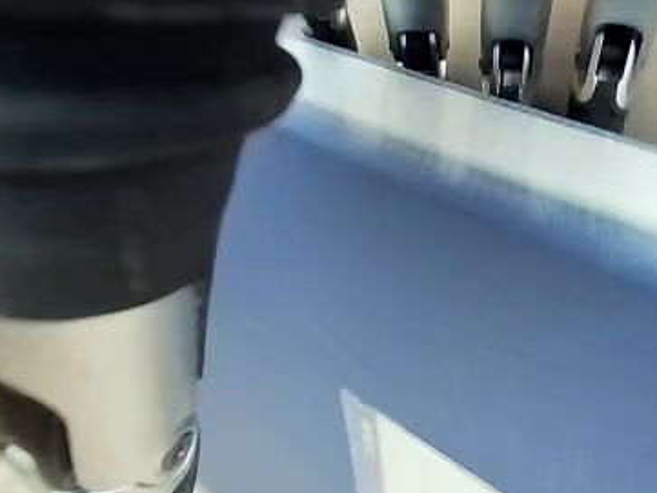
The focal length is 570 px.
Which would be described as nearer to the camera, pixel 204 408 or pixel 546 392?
pixel 546 392

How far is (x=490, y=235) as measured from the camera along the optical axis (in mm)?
87

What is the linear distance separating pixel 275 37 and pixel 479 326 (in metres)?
0.065

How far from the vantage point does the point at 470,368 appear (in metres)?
0.113

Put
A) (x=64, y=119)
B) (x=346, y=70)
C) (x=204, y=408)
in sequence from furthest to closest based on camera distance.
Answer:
(x=204, y=408)
(x=346, y=70)
(x=64, y=119)

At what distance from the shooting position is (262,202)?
11.9 centimetres

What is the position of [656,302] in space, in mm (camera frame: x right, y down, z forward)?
(46, 8, 78)

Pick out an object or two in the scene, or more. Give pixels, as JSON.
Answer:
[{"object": "blue folder", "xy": [603, 408]}]

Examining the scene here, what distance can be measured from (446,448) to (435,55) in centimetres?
9.6

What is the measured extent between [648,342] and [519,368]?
0.086 feet

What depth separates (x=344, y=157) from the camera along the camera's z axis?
0.316 feet

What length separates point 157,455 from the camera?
3.25 inches

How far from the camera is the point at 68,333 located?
0.064 m

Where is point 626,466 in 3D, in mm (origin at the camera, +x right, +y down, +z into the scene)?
(53, 39, 101)

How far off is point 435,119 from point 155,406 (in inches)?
2.27

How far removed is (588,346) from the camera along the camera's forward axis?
0.090 m

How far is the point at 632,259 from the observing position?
0.253ft
